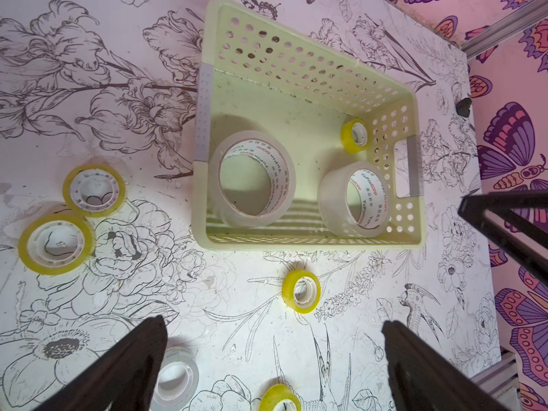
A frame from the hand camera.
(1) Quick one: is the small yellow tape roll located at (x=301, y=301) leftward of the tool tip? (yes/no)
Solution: No
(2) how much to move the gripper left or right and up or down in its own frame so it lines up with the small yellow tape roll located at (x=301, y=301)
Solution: 36mm right, 153mm down
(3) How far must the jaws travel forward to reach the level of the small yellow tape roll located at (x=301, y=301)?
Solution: 147mm
